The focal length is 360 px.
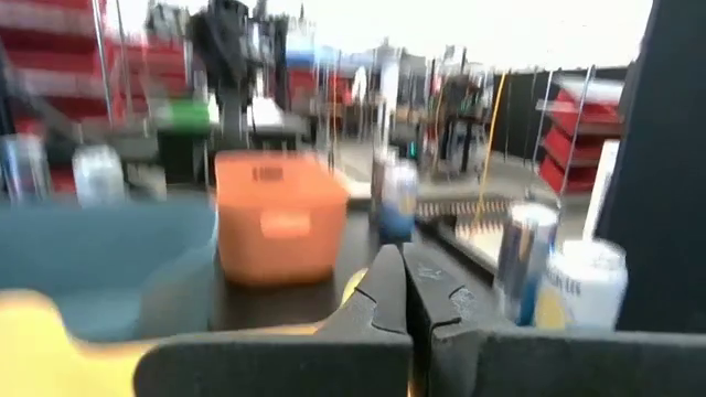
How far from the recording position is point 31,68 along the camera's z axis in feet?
6.522

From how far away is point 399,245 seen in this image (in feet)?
2.082

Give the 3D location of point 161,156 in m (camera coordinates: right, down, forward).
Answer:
(-0.585, -0.137, 1.064)

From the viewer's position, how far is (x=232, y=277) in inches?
18.33

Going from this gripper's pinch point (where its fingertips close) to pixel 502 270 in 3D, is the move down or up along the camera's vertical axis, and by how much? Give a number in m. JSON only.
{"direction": "down", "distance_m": 0.061}

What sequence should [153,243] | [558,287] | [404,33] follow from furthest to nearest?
[404,33], [153,243], [558,287]

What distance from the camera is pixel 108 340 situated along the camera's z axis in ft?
1.096

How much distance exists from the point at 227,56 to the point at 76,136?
14.47 inches

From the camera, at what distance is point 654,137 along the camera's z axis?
1.058m

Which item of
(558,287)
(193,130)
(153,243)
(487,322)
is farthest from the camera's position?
(193,130)

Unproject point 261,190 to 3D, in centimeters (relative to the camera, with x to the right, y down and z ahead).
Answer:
(-17.6, -2.1, 66.4)

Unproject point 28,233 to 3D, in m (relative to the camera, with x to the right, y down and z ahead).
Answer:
(-0.324, 0.031, 0.348)

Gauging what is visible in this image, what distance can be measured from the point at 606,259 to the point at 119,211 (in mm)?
478

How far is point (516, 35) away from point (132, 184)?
4.766 m

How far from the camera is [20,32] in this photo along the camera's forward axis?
194.6 centimetres

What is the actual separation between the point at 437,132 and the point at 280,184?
4.888 m

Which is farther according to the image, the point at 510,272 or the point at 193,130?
the point at 193,130

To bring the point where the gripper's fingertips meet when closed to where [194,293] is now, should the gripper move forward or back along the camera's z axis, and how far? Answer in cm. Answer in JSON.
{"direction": "forward", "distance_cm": 17.7}

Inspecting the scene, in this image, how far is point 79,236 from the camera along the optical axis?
0.365m

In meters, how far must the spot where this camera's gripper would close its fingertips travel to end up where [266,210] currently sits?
0.327

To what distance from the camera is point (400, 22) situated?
4.566 m

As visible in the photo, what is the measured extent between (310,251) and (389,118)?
15.861 feet

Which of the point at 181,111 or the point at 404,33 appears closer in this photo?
the point at 181,111

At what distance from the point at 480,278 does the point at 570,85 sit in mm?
4180

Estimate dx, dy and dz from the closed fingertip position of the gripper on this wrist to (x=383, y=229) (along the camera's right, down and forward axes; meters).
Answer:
(0.041, 0.037, 0.597)

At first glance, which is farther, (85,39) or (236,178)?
(85,39)

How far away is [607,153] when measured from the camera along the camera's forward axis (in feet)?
7.472
